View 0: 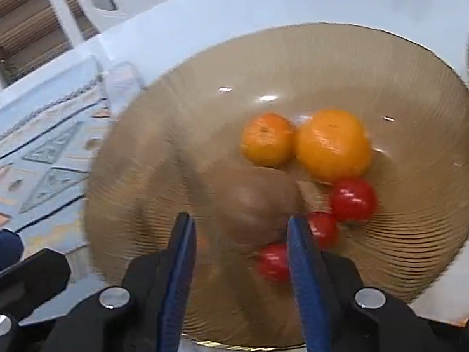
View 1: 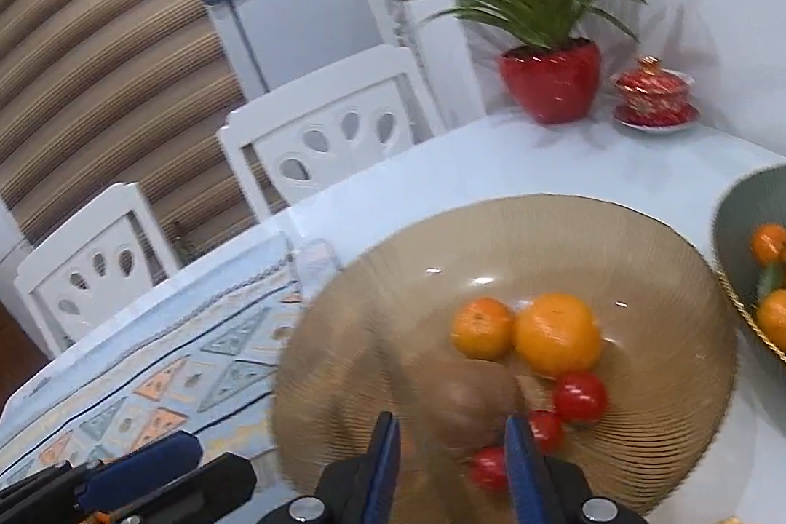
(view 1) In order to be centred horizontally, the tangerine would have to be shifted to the left.
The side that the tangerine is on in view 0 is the right.
